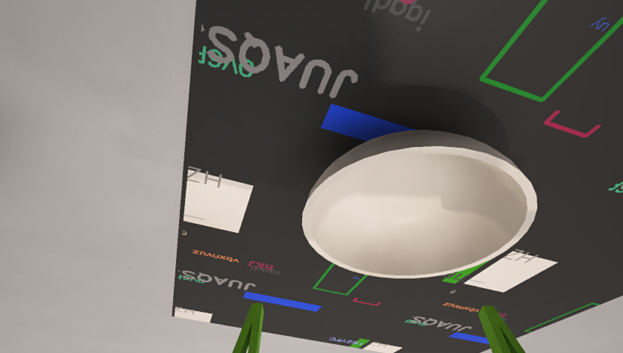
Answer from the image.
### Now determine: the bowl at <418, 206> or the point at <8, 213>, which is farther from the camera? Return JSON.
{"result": "point at <8, 213>"}

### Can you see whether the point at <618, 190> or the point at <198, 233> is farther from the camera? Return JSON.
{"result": "point at <198, 233>"}

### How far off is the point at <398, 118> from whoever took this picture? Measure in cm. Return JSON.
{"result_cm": 13}

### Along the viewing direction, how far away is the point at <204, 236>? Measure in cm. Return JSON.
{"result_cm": 20}

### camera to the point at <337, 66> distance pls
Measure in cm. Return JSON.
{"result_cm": 12}

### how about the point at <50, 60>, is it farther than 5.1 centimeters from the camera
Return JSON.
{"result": true}

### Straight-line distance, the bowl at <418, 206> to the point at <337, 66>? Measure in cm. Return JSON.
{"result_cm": 8}

